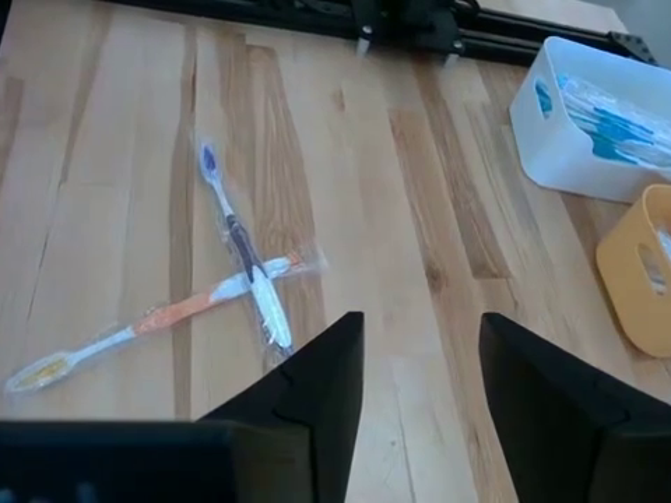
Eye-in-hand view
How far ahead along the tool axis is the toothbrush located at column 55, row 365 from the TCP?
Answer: 127 millimetres in the pointing direction.
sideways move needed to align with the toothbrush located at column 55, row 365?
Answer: That's 203 millimetres left.
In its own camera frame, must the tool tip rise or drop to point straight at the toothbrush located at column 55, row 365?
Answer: Down, in the camera frame.
